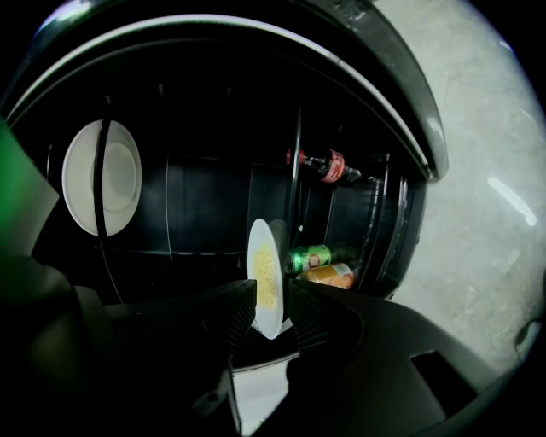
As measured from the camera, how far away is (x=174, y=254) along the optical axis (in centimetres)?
29.9

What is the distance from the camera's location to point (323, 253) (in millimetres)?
295

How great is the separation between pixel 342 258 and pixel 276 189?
0.25 m

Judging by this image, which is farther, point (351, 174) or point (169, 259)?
point (169, 259)

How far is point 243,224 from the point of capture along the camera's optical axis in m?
0.33

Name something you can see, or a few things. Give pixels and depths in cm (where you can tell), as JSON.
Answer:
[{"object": "green can", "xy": [310, 257], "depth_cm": 27.8}, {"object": "yellow-food plate", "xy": [264, 265]}, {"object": "tall black fridge", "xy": [212, 196], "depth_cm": 29.8}]

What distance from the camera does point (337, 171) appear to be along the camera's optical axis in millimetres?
200

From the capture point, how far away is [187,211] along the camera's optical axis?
0.29 meters

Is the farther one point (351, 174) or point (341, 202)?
point (341, 202)

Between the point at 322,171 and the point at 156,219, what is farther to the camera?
the point at 156,219

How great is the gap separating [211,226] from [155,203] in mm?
161

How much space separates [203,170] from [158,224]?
18.9cm

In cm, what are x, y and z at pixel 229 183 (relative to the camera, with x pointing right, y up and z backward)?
(-10.4, 8.1, -29.9)

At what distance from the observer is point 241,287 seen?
0.09 metres

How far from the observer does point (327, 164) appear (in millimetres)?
196

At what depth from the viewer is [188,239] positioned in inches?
11.97

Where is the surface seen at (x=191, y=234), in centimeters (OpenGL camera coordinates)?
(-20.9, -4.6, -30.3)

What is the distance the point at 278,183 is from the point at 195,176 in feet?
0.68
